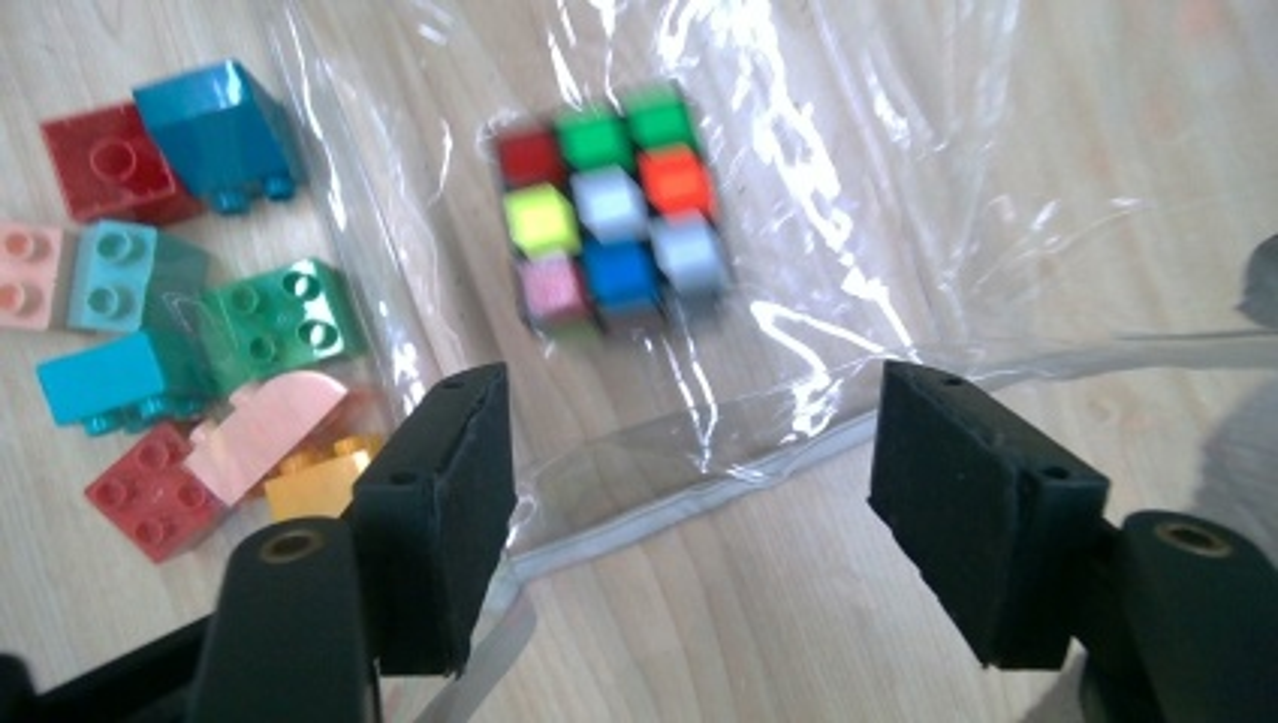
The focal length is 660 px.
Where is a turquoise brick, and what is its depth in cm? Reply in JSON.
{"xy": [140, 269], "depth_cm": 19.0}
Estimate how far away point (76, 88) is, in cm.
21.8
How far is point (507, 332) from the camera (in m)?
0.229
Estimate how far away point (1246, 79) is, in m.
0.269
